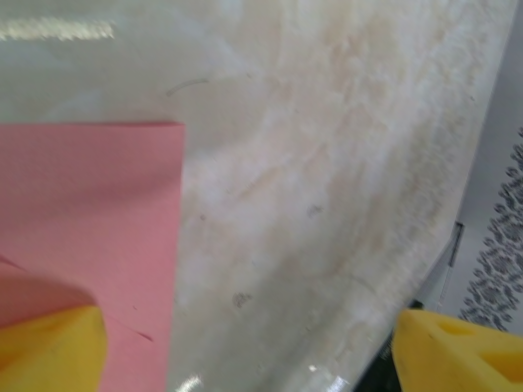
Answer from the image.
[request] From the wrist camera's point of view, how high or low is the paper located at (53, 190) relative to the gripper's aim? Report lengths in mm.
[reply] 36 millimetres up
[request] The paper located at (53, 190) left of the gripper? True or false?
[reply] True
